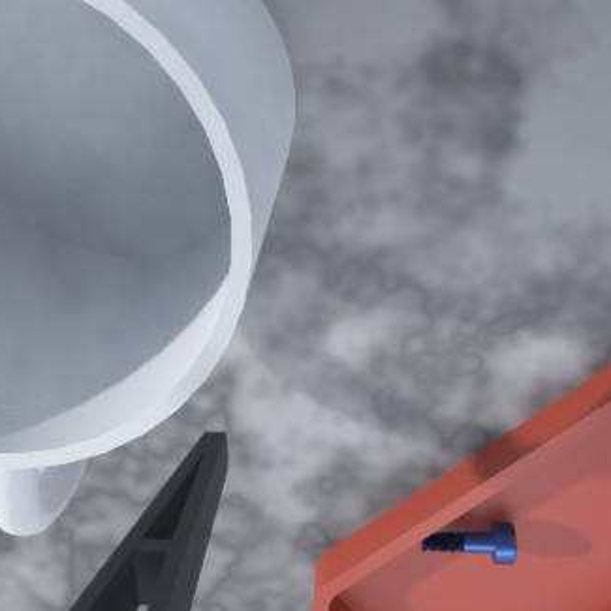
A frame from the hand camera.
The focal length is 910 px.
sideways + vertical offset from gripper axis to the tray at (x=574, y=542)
right: 4.4 centimetres; down: 9.1 centimetres
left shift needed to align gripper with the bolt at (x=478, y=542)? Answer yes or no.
no
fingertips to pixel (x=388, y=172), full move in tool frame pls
left: 1.0 centimetres; up: 1.7 centimetres; forward: 9.7 centimetres
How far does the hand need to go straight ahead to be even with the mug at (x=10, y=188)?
~9.1 centimetres
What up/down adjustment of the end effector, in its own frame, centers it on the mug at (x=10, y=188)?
up: 1.4 centimetres
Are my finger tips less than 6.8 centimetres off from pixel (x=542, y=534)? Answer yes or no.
no
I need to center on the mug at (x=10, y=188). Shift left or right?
left
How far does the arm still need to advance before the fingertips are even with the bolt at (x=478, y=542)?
~8.8 centimetres
